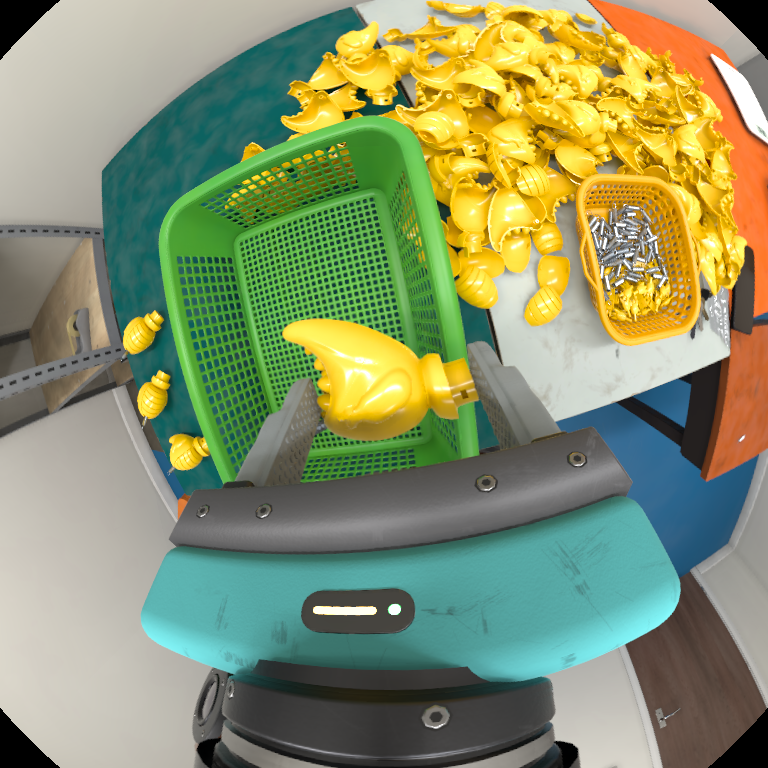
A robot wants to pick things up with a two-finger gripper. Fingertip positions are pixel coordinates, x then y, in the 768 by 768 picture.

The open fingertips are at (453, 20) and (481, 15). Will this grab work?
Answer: Yes

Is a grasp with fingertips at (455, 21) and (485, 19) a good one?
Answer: Yes

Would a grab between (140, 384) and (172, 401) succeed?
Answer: Yes

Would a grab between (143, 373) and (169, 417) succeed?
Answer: Yes

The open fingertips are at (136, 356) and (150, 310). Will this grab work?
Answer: Yes

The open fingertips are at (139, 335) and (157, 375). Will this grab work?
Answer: No

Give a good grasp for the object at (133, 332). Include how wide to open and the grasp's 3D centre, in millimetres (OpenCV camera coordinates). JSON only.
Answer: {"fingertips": [[136, 355], [151, 310]], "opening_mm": 90, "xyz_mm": [-383, -79, 370]}

